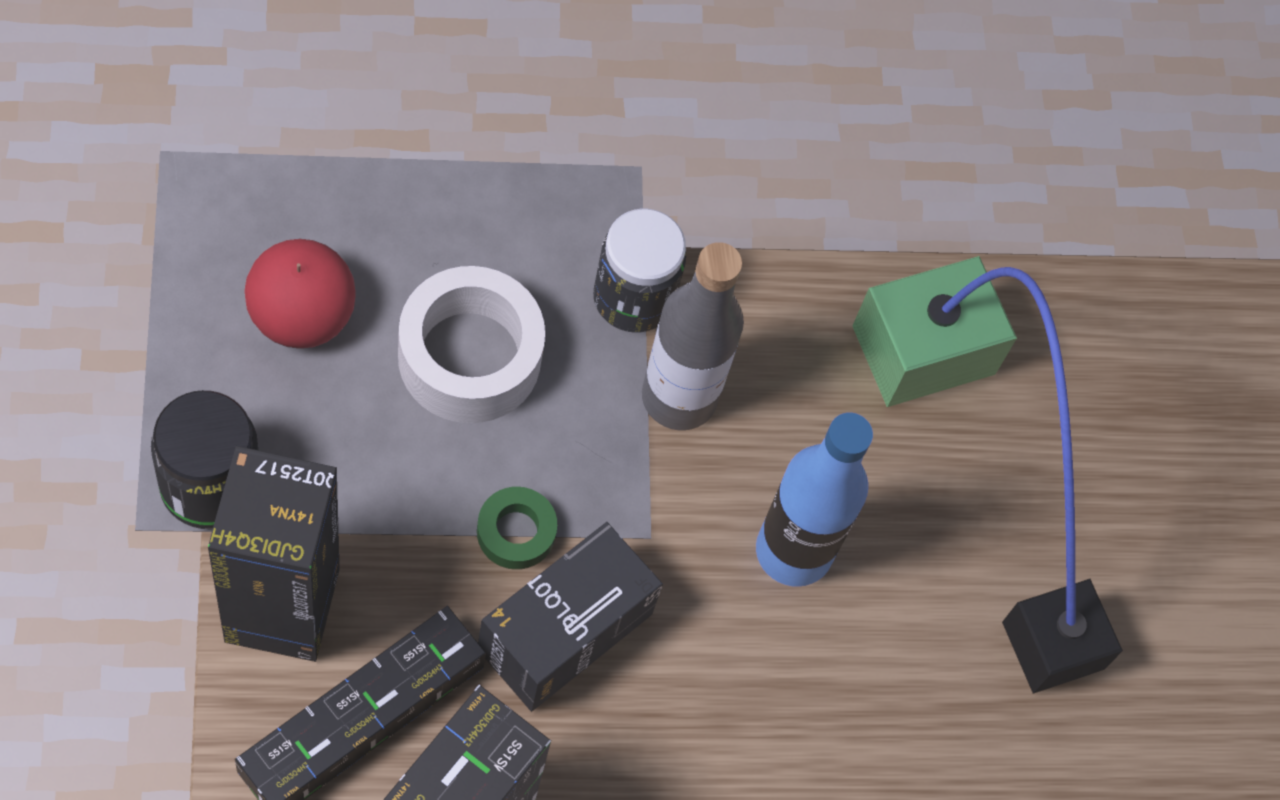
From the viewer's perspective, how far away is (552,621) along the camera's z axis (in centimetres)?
170.6

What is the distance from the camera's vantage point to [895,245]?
2878mm

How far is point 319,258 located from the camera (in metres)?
1.797

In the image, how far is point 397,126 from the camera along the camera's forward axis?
113.04 inches

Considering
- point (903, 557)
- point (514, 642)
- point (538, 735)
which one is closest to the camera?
point (538, 735)

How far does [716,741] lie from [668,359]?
0.282m

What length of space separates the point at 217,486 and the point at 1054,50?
63.82 inches

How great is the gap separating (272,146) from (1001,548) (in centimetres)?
129.6

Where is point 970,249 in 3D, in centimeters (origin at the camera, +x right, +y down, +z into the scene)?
(39.8, -18.1, 288.7)

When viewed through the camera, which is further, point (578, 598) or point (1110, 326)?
point (1110, 326)

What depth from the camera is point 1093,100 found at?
2.990 metres

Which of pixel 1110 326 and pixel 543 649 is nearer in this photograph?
pixel 543 649

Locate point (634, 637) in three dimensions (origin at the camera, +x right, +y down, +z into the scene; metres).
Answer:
(-0.004, 0.177, 1.784)

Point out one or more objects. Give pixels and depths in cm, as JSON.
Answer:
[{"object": "box", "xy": [569, 616], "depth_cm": 170.9}]

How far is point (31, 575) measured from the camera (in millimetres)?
2604

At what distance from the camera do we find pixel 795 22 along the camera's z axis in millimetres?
2989

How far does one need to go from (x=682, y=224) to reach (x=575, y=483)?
1.073m

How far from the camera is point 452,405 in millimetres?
1809
